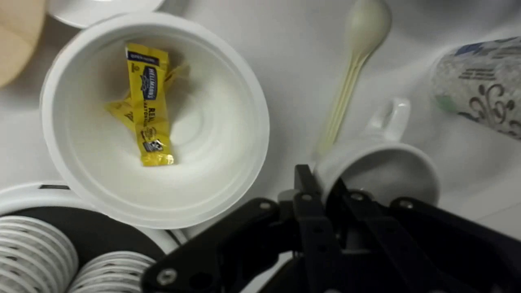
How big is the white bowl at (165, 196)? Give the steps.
True size ≈ 15.3 cm
Edges: (61, 52), (247, 189)
Size in pixels = √((247 − 61)² + (189 − 52)²) = 231 px
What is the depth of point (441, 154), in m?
0.316
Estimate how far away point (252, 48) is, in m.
0.252
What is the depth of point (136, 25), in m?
0.181
